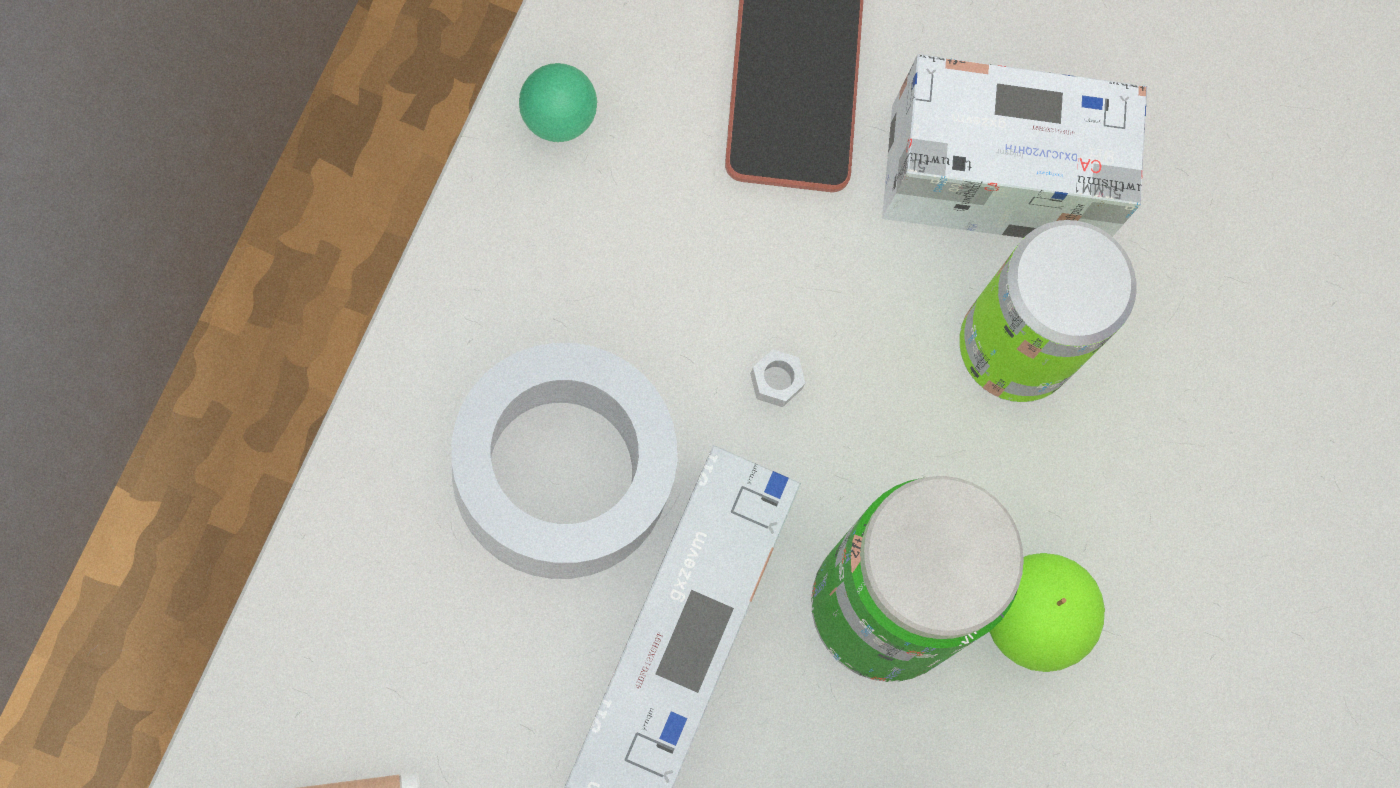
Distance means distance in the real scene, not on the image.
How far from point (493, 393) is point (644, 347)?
10.3cm

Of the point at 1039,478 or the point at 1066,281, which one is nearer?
the point at 1066,281

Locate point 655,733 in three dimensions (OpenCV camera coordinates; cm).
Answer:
(-2.2, 17.0, 110.9)

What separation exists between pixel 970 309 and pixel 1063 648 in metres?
0.194

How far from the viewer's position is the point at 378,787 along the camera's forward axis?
111.6cm

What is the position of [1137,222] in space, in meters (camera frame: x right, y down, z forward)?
(0.247, -0.097, 1.252)

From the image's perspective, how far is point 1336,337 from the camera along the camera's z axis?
4.091 ft

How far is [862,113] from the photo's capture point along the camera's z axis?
125.2 cm

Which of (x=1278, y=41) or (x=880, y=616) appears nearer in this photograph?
(x=880, y=616)

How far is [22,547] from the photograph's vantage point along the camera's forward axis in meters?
1.737

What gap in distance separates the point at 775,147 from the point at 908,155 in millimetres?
94

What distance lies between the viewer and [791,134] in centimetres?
123.6

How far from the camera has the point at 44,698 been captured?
6.217 feet

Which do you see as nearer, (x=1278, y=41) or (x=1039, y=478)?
(x=1039, y=478)

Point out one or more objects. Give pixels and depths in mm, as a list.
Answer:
- can [1047, 310]: 1103 mm
- ball [558, 102]: 1191 mm

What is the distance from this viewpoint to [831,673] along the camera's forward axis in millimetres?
1170

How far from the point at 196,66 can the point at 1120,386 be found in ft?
2.570

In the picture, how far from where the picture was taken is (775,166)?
1230 millimetres
